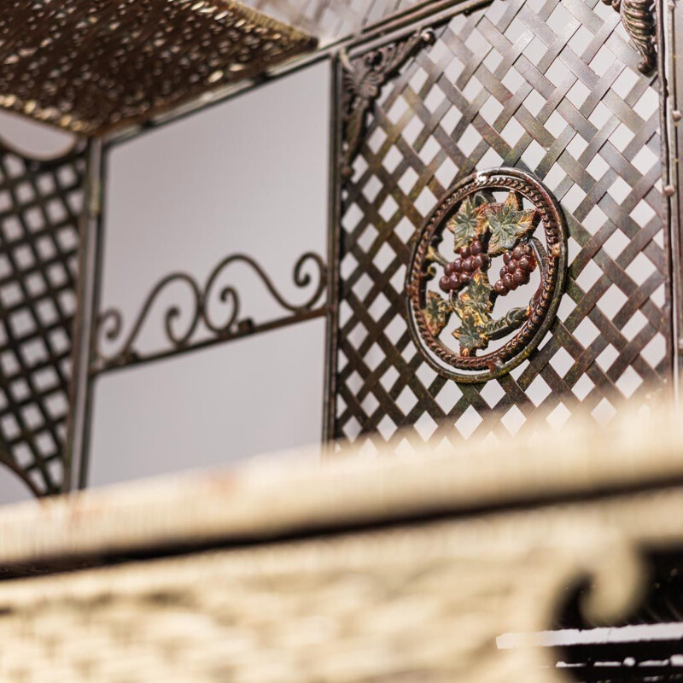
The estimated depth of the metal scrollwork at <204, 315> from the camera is 206 centimeters.
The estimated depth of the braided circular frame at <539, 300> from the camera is 160 centimeters.
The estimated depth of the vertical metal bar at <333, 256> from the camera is 184 centimeters.
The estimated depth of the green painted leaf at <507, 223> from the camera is 164 centimeters.
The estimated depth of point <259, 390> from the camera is 207 centimeters.
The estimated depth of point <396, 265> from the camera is 177 centimeters.
